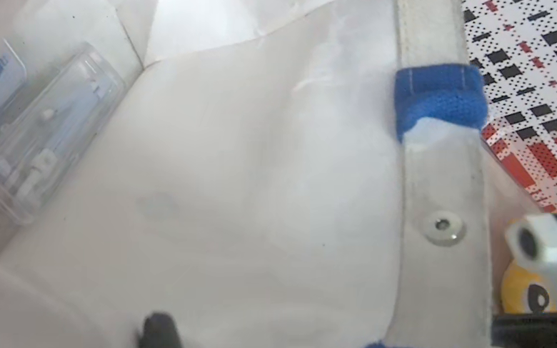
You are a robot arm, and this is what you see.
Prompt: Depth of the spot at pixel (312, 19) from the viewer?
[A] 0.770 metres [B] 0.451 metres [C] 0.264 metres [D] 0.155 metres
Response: C

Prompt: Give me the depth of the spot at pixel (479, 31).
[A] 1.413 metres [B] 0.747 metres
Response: B

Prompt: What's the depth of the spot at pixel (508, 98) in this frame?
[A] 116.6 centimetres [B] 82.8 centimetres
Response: B

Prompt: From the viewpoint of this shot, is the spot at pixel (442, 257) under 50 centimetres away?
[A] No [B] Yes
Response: B

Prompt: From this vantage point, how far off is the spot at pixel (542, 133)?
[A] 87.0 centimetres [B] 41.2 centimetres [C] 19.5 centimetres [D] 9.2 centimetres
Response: A

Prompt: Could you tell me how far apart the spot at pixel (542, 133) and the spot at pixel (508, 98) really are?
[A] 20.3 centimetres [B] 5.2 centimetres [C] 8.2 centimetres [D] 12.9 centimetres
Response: C

